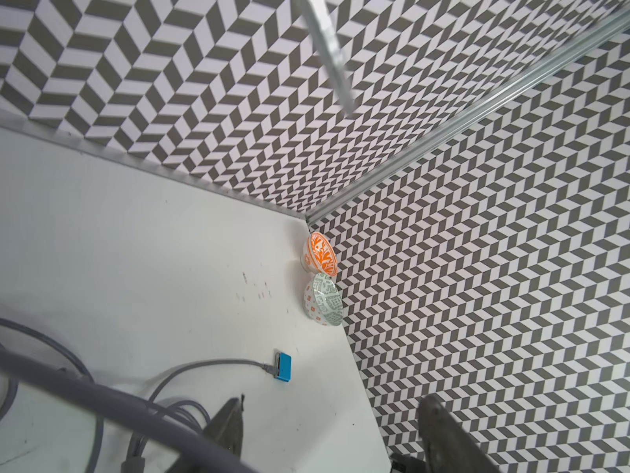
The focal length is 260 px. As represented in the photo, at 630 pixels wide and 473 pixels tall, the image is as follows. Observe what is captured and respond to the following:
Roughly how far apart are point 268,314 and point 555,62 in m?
0.77

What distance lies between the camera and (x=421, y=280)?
69.4 cm

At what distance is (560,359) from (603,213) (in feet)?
0.98

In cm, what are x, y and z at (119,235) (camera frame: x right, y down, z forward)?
(-25.0, 0.0, 34.2)

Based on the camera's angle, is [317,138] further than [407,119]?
No

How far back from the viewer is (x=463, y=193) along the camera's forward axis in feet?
2.17

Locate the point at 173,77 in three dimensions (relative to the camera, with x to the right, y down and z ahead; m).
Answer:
(-0.165, -0.173, 0.325)

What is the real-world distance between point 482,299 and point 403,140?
40.8cm

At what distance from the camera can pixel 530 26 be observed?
47.9cm

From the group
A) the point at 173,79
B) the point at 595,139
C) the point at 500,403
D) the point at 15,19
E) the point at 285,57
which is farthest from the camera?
the point at 500,403

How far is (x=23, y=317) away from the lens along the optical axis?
23.7 cm

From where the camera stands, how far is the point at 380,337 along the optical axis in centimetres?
73.1

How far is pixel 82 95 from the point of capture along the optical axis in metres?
0.31

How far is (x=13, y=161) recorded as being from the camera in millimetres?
292

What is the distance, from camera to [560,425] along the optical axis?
534mm

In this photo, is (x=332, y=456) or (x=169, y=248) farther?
(x=332, y=456)

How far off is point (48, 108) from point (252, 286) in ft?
1.13

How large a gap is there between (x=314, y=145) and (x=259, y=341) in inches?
14.40

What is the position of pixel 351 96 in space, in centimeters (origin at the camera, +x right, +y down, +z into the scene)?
(6.4, -21.7, 45.9)

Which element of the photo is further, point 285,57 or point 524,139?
point 524,139

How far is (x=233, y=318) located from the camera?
43.1 centimetres

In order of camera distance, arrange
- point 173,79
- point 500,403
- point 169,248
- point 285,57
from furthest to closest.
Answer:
point 500,403 → point 169,248 → point 285,57 → point 173,79

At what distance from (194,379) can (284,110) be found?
0.39m
